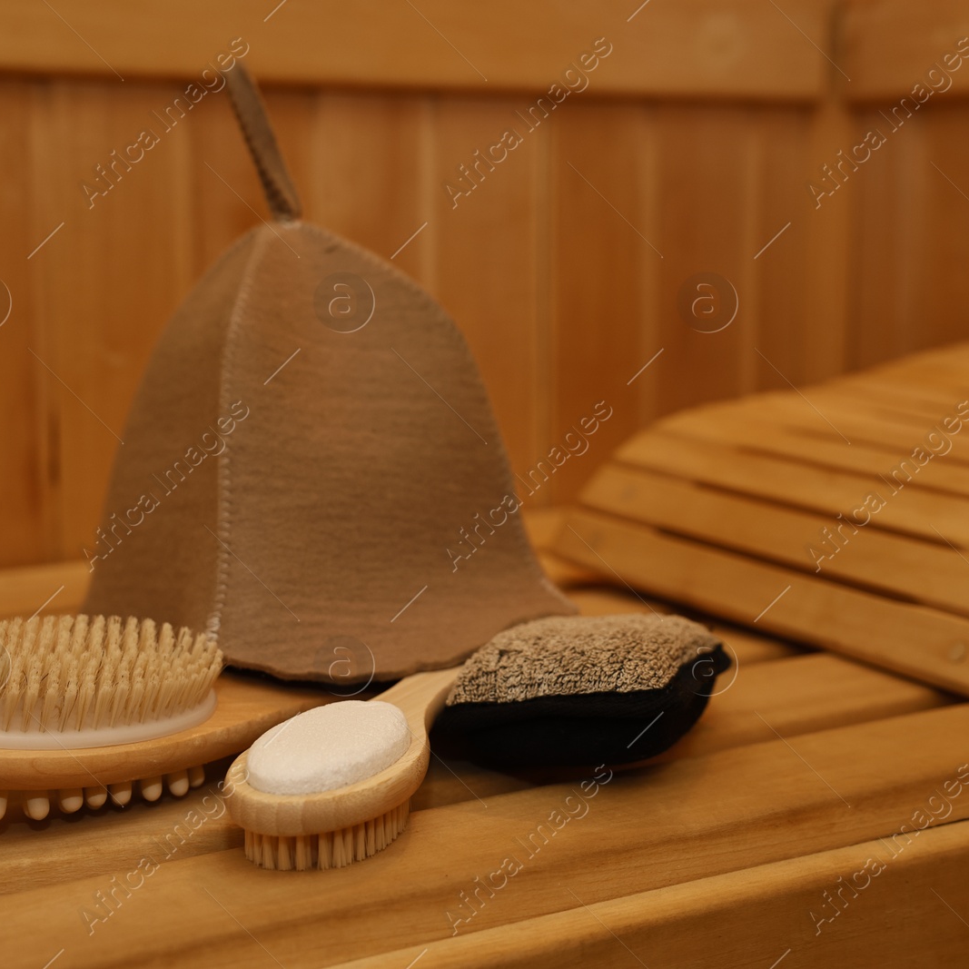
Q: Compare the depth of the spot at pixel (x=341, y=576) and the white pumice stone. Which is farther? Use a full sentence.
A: From the camera's viewpoint, the farther of the spot at pixel (x=341, y=576) and the white pumice stone is the spot at pixel (x=341, y=576).
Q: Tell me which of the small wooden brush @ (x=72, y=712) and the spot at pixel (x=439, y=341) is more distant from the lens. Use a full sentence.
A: Between the small wooden brush @ (x=72, y=712) and the spot at pixel (x=439, y=341), the greater distance from the camera belongs to the spot at pixel (x=439, y=341).
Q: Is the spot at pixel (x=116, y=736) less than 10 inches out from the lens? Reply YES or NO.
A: NO
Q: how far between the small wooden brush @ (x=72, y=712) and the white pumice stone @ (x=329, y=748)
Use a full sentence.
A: Measured in 3D, the distance from the small wooden brush @ (x=72, y=712) to the white pumice stone @ (x=329, y=748) is 4.1 inches.
